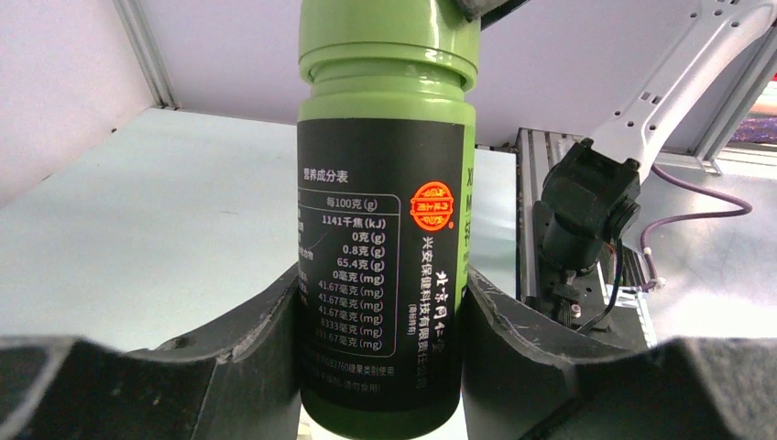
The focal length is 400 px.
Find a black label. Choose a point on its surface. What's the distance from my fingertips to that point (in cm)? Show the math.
Where the fingertips would meet: at (387, 271), depth: about 14.9 cm
Black label: at (378, 165), depth: about 9.2 cm
Forward = object depth - fingertip depth = 9.2 - 14.9 = -5.7 cm
Right of the fingertips: about -0.1 cm
Down from the fingertips: about -3.2 cm
Distance = sqrt(forward^2 + right^2 + down^2) = sqrt((-5.7)^2 + (-0.1)^2 + (-3.2)^2) = 6.5 cm
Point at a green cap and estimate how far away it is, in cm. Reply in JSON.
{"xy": [419, 31], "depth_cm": 8.9}
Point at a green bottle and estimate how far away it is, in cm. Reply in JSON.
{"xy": [387, 49], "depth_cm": 8.9}
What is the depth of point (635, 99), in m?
0.38
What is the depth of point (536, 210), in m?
0.54
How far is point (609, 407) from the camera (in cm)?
4.9
